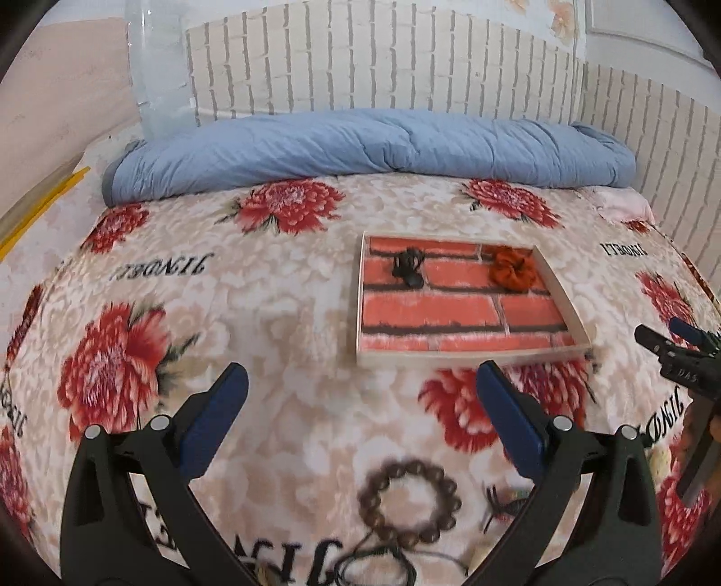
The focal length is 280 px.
3D dist the point at 136,231 to the point at 222,122: 19 inches
the point at 252,365 z-depth: 12 inches
which farther the point at 533,177 vs the point at 517,423: the point at 533,177
Euclidean distance the point at 517,423 to the point at 533,177: 36 inches
